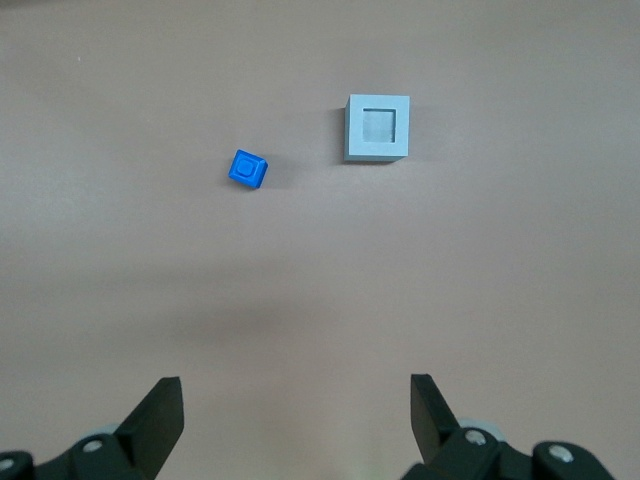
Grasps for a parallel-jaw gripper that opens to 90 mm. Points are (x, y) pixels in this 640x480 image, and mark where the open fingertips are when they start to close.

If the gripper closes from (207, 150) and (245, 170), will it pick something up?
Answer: No

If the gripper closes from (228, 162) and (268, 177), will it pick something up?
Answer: Yes

